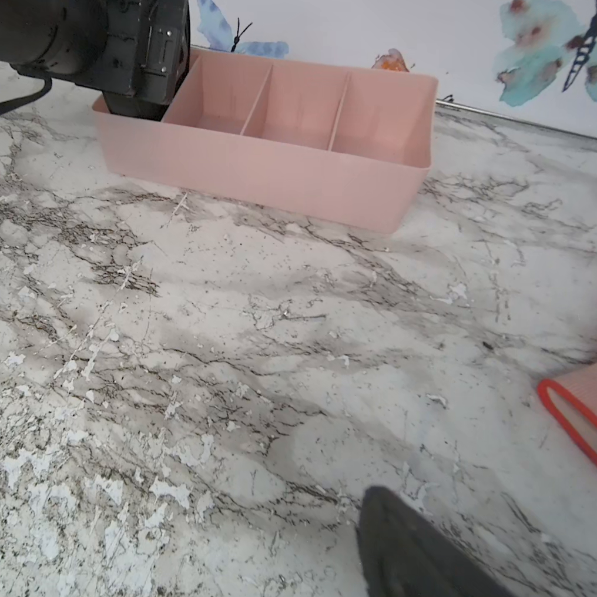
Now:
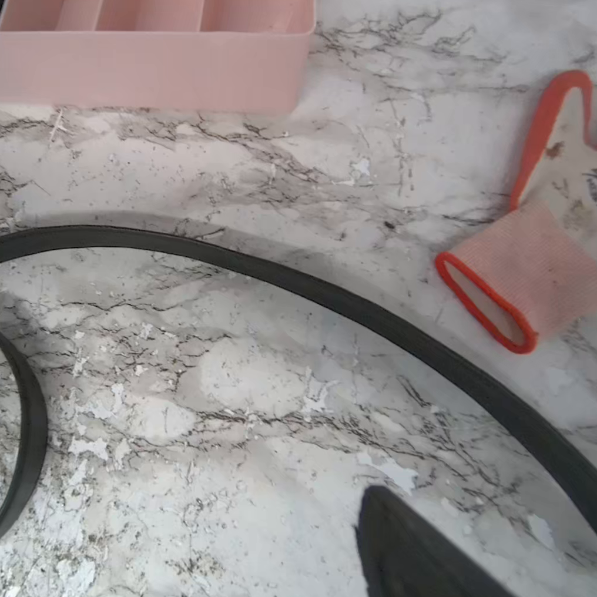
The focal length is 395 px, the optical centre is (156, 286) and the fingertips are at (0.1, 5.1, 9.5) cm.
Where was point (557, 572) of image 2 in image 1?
out of view
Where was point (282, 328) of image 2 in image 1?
[379, 418]
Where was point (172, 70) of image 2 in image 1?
[296, 178]
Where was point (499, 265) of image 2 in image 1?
out of view
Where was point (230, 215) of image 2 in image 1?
[331, 305]
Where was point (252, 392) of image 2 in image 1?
[346, 475]
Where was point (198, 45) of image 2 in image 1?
[326, 162]
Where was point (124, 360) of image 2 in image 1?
[217, 413]
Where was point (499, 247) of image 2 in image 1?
out of view
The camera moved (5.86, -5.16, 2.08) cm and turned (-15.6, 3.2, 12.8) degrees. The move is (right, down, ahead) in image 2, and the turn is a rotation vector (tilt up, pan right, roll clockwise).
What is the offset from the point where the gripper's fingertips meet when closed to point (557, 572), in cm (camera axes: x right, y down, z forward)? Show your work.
Same point in image 1: out of view, so can't triangulate
Depth by eye: about 21.0 cm
Right of the camera: about 21.4 cm
Down from the camera: about 14.2 cm
From the fingertips = (right, down, depth) - fingertips = (21.4, 14.2, 21.0) - (0.1, 5.1, 9.5) = (21.3, 9.1, 11.5) cm
Would the fingertips close on that exact spot? no
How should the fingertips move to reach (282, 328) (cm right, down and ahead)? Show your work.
Same point in image 1: (379, 418)
Lens distortion: small
With the camera's turn undone = (379, 418) rotated by (15.6, -3.2, -12.8) degrees = (354, 258)
Disparity in x = 354 - 282 = 72 px
Pixels from centre = 354 - 156 = 198 px
Depth = (focal length * move right - pixels from centre * move ahead) / disparity = (395 * 5.86 - 198 * 2.08) / 72 = (2314.7 - 411.84) / 72 = 1902.86 / 72 = 26.4 cm
Right of the camera: about 8.4 cm
Down from the camera: about 2.6 cm
From the fingertips = (right, down, depth) - fingertips = (8.4, 2.6, 26.4) - (0.1, 5.1, 9.5) = (8.3, -2.5, 16.9) cm
Would the fingertips close on that exact spot? no
